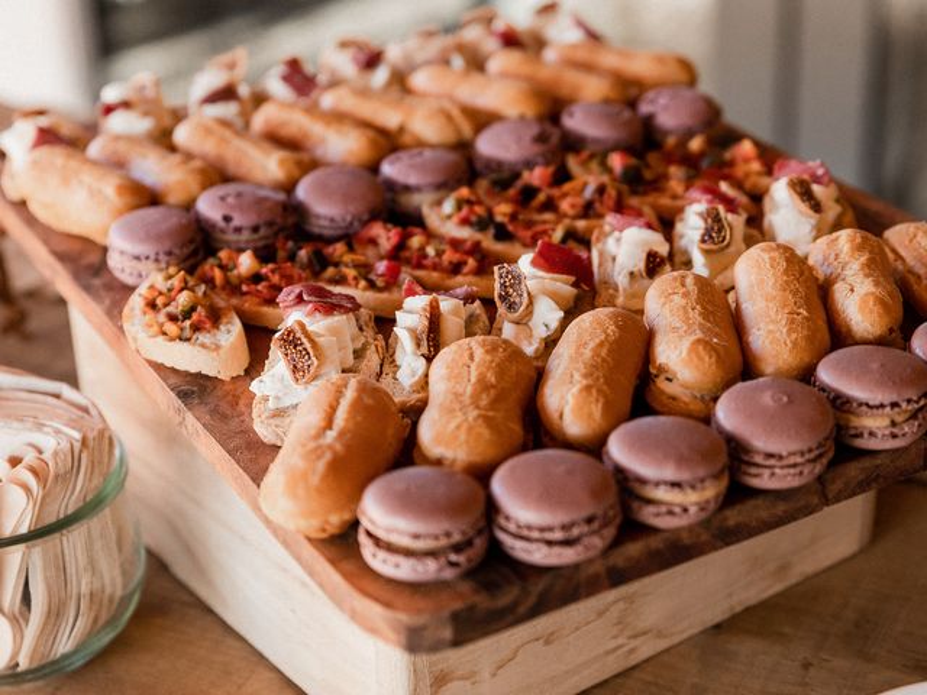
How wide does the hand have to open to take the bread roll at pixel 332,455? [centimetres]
3.4 cm

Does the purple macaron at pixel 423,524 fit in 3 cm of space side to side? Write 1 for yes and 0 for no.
0

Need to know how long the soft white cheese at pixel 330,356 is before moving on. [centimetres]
4.6 cm

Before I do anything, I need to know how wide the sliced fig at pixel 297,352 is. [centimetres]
1.5 cm

